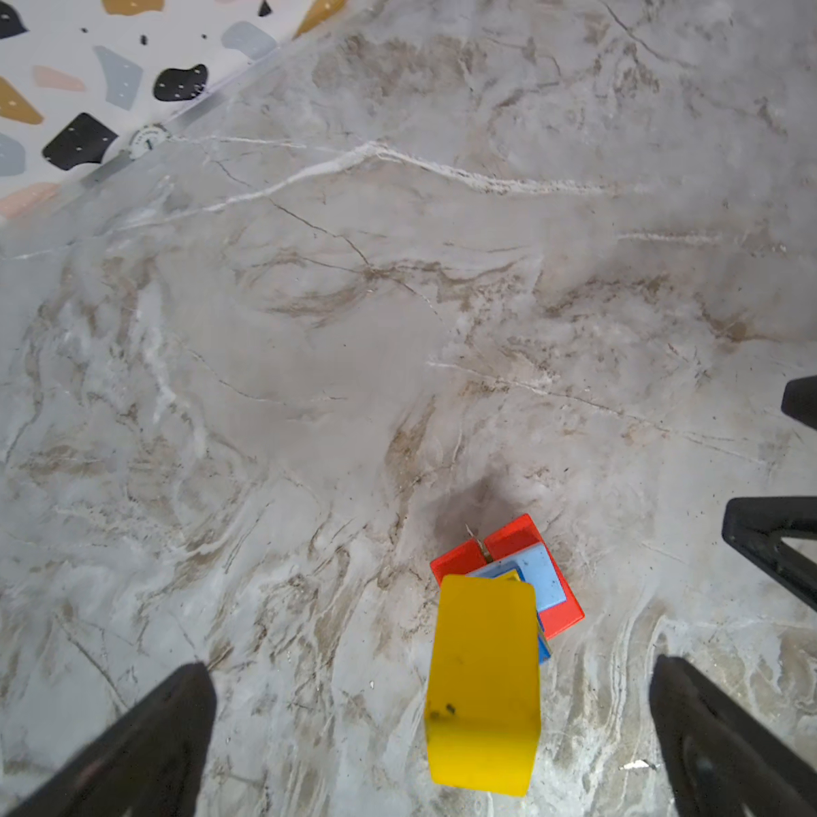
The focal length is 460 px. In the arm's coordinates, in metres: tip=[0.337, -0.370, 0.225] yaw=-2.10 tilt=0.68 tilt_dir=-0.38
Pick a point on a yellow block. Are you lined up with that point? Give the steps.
Yellow block: pixel (481, 696)
Where the gripper would land if lowered vertically: (446, 653)
Error right in the image ≈ 0.010 m
Error up in the image ≈ -0.009 m
Image right, in the arm's axes = (cos(yaw), sin(yaw)) = (cos(-2.10), sin(-2.10)) = (-0.505, -0.863)
Image up, in the arm's axes = (-sin(yaw), cos(yaw)) = (0.863, -0.505)
Move = error right × image right + error up × image up = 0.010 × (-0.505, -0.863) + (-0.009) × (0.863, -0.505) = (-0.013, -0.004) m
Goal = tip + move = (0.337, -0.370) + (-0.013, -0.004) = (0.324, -0.374) m
Distance to move = √((-0.013)² + (-0.004)²) = 0.014 m
Lined up (within 0.02 m)? 0.014 < 0.02, so yes
